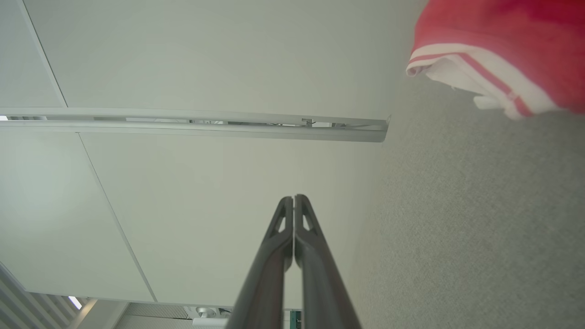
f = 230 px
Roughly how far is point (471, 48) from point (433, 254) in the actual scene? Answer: Estimated: 19.3 centimeters.
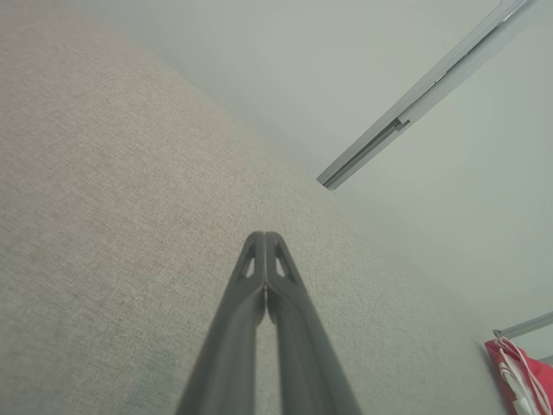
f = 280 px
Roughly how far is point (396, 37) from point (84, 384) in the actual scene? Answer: Estimated: 67.5 centimeters.
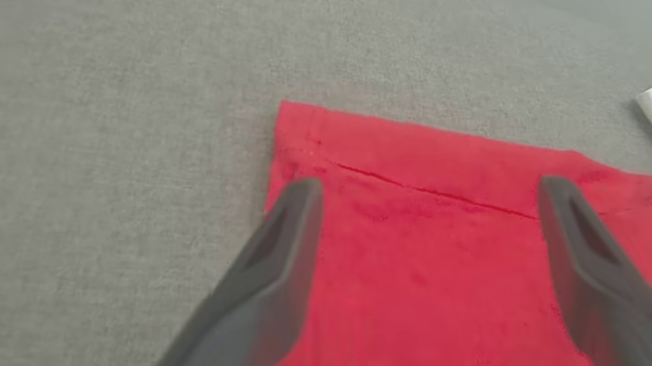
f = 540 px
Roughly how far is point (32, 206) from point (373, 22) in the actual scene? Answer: Estimated: 17.6 centimeters.
